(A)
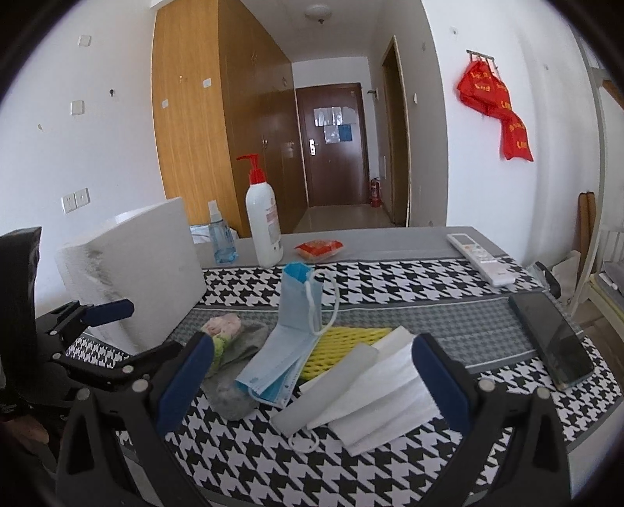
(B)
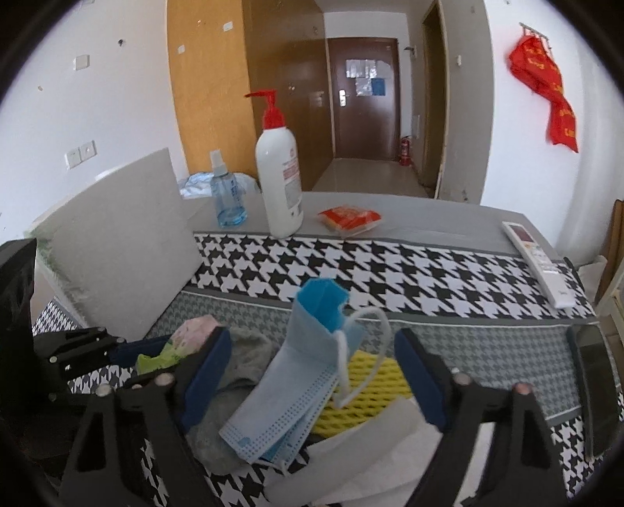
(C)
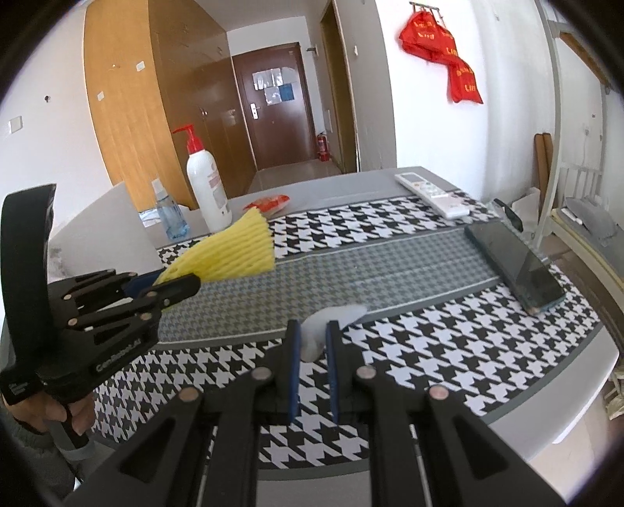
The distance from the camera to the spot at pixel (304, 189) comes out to 488 mm.
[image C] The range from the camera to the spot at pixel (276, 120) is 3149 mm.
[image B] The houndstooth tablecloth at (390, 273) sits 253 mm from the camera.
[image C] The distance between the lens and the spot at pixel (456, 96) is 903 mm.
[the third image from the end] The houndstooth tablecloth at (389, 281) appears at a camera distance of 337 mm.
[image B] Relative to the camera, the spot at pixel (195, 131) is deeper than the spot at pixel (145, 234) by 1042 mm.
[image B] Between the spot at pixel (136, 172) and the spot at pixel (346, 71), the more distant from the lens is the spot at pixel (346, 71).
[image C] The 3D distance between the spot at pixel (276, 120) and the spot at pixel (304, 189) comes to 3415 mm.
